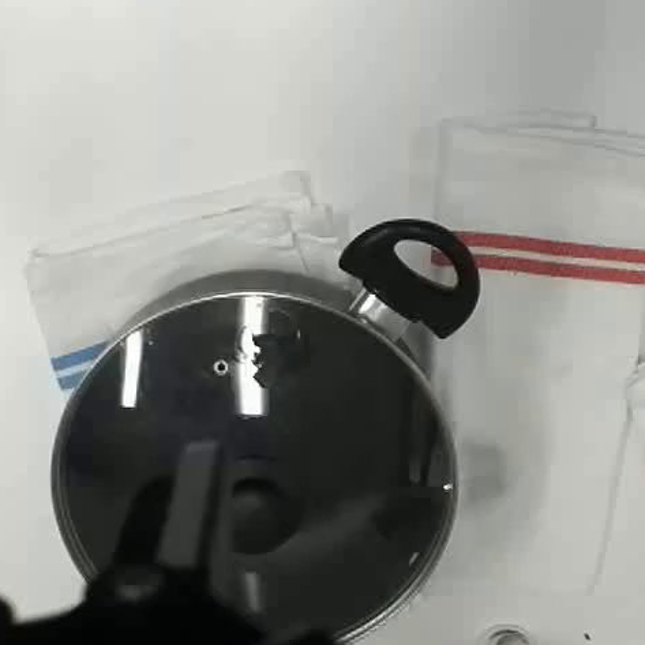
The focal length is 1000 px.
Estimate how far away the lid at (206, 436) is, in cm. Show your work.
Real size ≈ 24.5 cm
Edges: (73, 398), (453, 507)
Size in the image = sqrt((453 - 73)^2 + (507 - 398)^2) = 395 px
Distance = focal length * real size / size in the image = 1000 * 24.5 / 395 = 62.0 cm
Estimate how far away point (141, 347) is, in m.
0.602
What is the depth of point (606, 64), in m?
0.652
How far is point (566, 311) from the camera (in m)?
0.697
